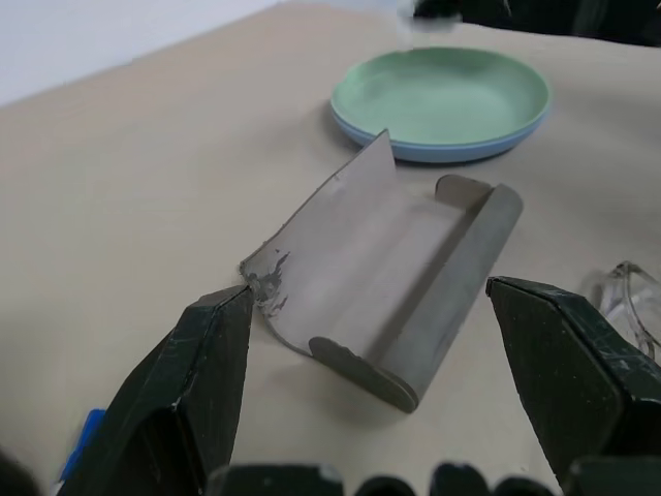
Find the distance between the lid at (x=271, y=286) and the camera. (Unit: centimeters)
It's roughly 18.9cm from the lens.
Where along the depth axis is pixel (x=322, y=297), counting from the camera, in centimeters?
Its depth is about 21.1cm.
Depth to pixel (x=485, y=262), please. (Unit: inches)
7.9in, roughly.
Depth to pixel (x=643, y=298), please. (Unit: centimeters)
Approximately 19.9cm.
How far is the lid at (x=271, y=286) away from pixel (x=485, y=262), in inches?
Roughly 4.2in.
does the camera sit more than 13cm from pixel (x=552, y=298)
no
